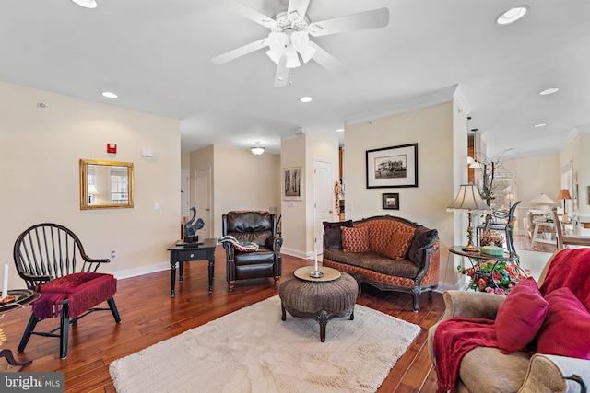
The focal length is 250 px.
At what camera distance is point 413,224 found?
3490 millimetres

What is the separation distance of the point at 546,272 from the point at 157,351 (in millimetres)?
2913

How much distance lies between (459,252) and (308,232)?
2.88m

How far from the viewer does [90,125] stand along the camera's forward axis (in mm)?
3670

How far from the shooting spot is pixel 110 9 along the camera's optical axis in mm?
1879

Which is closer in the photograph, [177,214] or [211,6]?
[211,6]

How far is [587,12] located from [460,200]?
1.81m

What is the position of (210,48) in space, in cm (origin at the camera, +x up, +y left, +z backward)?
(142, 81, -239)

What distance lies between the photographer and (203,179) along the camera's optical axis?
7141mm

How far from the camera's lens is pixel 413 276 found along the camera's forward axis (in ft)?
9.36

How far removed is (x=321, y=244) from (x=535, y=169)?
7.76m

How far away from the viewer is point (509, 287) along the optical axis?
2510mm

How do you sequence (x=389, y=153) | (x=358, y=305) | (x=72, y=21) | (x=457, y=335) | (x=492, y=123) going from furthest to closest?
(x=492, y=123) > (x=389, y=153) > (x=358, y=305) > (x=72, y=21) > (x=457, y=335)

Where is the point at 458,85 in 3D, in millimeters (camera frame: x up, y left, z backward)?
(1406, -2063, -3148)

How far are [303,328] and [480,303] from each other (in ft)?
4.81

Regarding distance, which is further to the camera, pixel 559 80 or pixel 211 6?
pixel 559 80

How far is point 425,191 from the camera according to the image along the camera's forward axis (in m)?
3.57

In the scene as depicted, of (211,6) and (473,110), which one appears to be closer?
(211,6)

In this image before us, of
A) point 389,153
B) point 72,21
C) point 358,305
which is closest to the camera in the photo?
point 72,21

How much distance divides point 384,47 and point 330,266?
2698mm

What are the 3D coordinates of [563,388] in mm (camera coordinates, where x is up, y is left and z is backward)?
(-667, -930, -864)

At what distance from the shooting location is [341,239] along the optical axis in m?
3.72

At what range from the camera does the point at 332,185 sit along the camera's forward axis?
5848 mm
